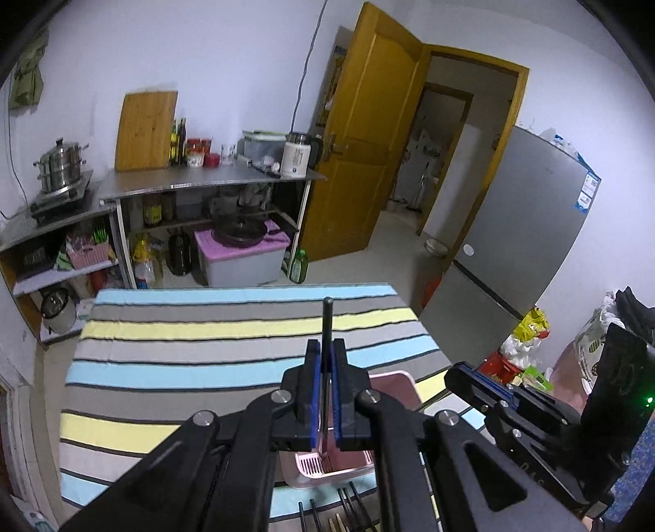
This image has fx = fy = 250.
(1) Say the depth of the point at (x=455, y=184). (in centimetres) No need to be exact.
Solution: 250 centimetres.
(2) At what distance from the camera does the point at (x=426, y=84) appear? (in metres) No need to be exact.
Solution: 2.25 metres.
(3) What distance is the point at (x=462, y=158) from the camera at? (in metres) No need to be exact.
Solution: 2.32 metres.
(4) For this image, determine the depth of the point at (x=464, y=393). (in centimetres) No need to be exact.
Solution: 14 centimetres.
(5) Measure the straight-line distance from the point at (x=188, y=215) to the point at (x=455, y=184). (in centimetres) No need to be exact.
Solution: 273 centimetres.
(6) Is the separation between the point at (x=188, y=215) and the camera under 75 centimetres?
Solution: No.
